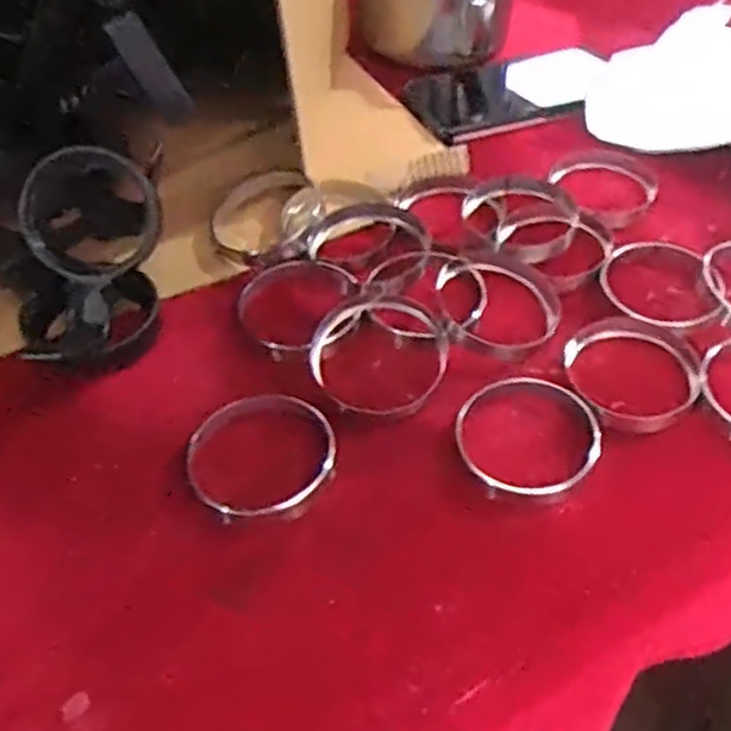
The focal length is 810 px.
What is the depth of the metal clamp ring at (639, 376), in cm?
43.4
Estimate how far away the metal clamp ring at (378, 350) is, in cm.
43.4
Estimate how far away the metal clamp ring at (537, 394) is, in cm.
40.5
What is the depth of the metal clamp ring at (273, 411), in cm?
39.4
